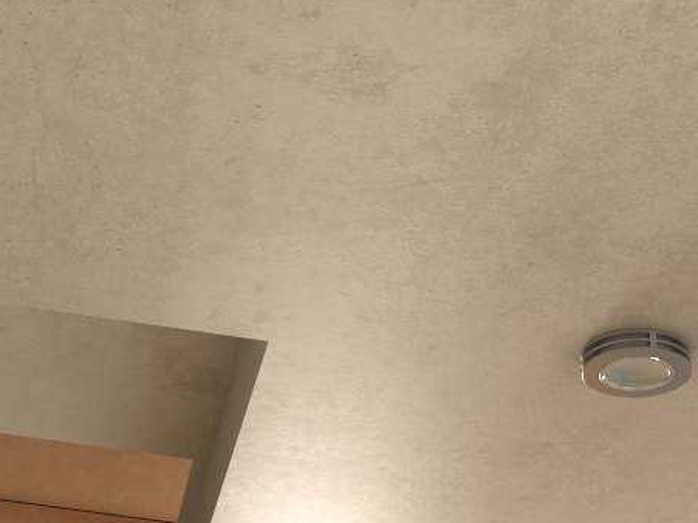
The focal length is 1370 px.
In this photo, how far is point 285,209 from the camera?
201 cm

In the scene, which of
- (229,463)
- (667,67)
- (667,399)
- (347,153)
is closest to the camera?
(667,67)

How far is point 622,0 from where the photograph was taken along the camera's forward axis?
162 cm

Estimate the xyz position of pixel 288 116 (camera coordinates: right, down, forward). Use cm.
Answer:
(-8, -19, 183)

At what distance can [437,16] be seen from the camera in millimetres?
1653

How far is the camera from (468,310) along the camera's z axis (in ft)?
7.32

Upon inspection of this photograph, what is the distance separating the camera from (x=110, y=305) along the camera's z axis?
2.28 metres

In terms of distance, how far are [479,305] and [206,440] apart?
4.61 feet

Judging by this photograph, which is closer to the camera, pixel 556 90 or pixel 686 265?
pixel 556 90

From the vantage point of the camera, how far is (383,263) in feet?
6.97

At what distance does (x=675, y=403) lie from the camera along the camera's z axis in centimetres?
247

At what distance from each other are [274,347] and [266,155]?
1.83 ft

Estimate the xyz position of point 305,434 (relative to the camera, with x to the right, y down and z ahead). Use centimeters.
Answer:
(-8, 34, 267)

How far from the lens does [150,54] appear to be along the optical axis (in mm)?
1731

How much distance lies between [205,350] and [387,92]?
1.38m

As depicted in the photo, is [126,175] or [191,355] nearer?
[126,175]

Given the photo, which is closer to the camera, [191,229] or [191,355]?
[191,229]

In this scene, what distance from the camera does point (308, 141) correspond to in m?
1.87

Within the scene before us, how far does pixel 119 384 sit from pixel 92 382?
67 millimetres

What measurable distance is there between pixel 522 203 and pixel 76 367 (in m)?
1.50

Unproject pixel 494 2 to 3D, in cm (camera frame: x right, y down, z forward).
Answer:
(17, -30, 163)

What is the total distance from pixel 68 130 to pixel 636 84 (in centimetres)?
75

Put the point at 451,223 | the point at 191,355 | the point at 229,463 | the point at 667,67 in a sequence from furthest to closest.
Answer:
the point at 191,355, the point at 229,463, the point at 451,223, the point at 667,67
